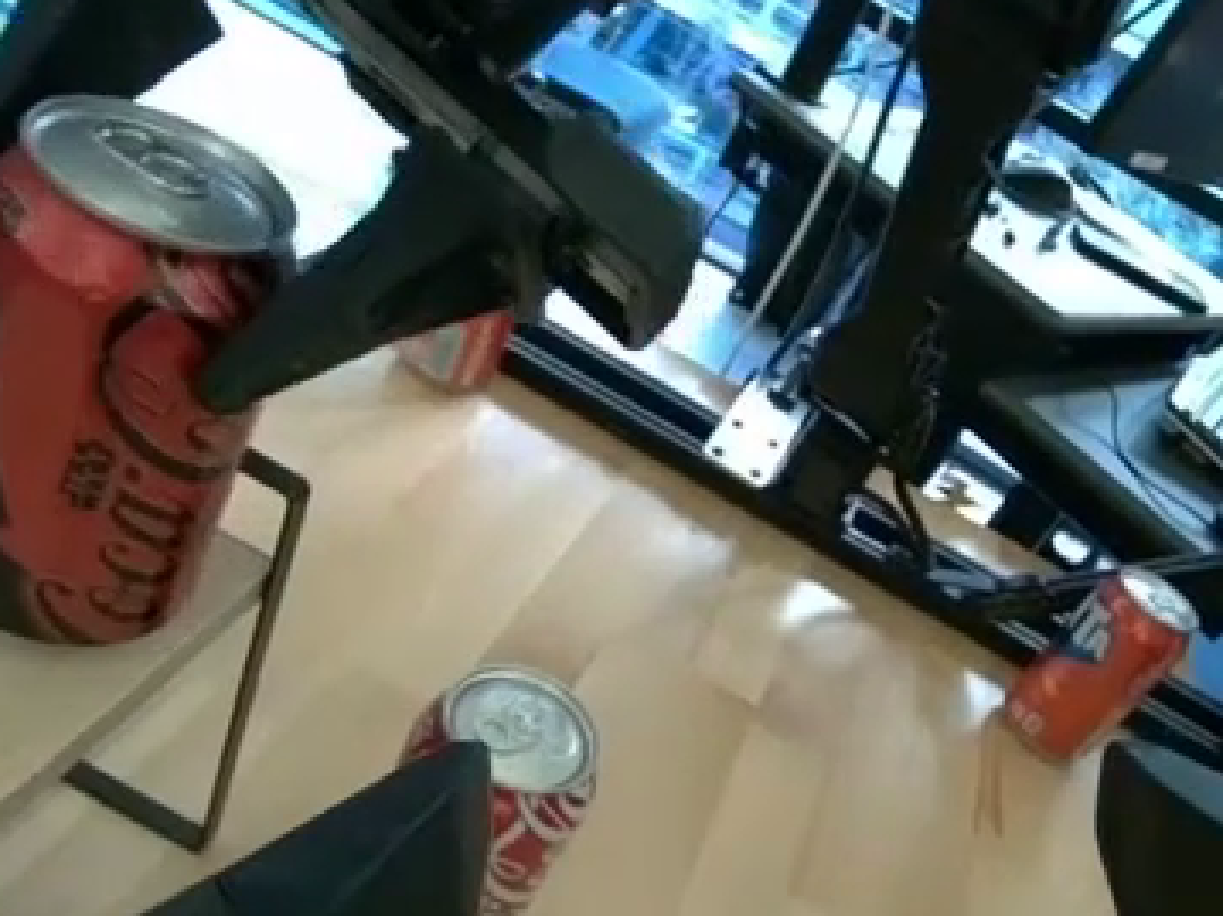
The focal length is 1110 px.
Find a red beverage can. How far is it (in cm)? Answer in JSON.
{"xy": [1091, 679], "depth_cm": 67.3}
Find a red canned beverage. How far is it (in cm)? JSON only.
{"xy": [509, 706], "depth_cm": 36.7}
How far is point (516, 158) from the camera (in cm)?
22.2
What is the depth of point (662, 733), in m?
0.575
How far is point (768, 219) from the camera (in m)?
1.249
